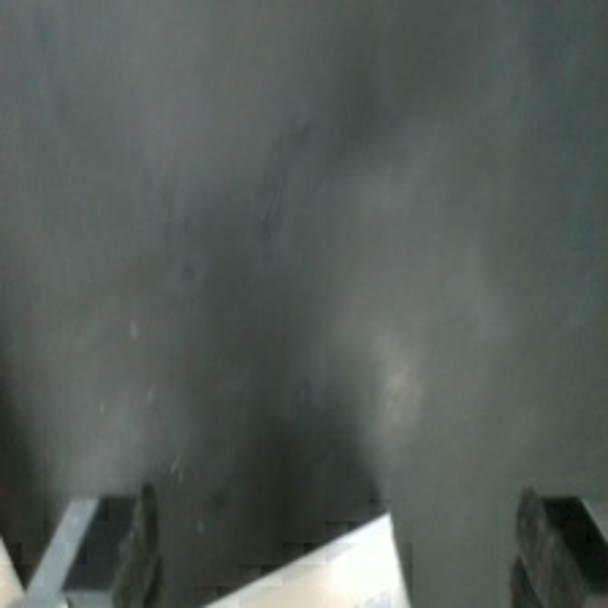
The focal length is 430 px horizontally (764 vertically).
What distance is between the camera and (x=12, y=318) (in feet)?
0.358

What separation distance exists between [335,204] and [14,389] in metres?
0.090

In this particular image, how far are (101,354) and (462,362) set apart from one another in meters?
0.106

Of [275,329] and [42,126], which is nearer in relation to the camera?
[42,126]

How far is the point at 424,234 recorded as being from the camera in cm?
12.2

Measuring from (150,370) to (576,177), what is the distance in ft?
0.412

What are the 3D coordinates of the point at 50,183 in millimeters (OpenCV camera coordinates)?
(-61, -15, 102)

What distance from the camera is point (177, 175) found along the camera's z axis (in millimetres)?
106

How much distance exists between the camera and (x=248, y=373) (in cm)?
12.4

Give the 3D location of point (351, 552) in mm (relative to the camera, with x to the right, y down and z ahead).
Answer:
(15, 48, 145)

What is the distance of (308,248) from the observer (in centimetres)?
11.7

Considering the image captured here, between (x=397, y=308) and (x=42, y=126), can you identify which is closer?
(x=42, y=126)

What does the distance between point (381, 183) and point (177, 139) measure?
53mm

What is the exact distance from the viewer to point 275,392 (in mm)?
127

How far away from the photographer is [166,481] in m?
0.129

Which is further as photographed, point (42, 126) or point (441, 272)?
point (441, 272)

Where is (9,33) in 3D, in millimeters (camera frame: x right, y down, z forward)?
(-65, -32, 93)

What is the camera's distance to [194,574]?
0.140m

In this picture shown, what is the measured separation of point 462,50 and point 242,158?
5.8 centimetres

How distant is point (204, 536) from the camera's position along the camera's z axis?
0.450 feet

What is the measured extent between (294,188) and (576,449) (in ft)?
0.387
